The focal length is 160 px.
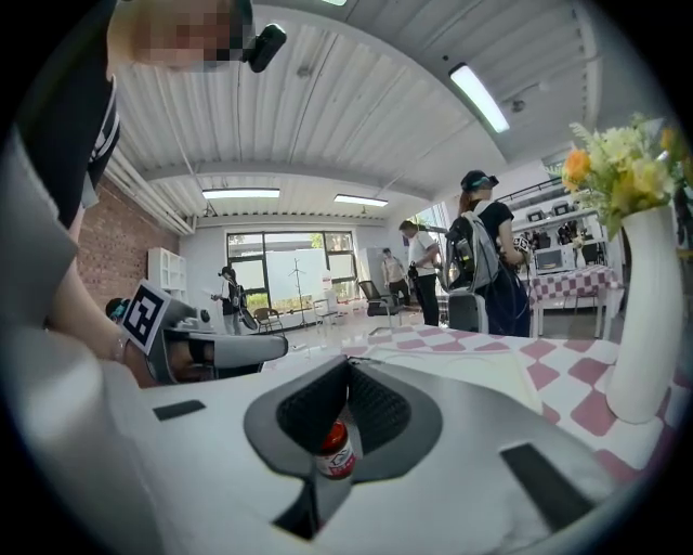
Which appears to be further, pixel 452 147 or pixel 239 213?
pixel 239 213

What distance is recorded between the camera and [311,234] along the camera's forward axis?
456.7 centimetres

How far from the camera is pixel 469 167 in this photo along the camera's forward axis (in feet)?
8.31

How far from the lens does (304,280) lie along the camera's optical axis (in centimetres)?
439.5

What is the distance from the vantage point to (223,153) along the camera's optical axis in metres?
1.65

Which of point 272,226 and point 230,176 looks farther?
point 272,226

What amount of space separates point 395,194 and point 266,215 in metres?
3.29

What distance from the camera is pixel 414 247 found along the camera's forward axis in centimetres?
224.3

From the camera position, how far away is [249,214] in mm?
3629

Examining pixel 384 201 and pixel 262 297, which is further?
pixel 262 297

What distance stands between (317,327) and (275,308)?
1318 mm

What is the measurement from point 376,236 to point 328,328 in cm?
317.4

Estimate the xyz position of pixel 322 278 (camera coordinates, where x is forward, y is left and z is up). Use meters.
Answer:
(4.132, 0.620, -0.087)

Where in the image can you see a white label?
(336, 450)

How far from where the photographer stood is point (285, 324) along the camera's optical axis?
3763mm

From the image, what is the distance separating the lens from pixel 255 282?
395.5 centimetres

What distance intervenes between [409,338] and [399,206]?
473.3cm

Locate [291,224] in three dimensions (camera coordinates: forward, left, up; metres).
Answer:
(4.283, 1.506, 1.370)
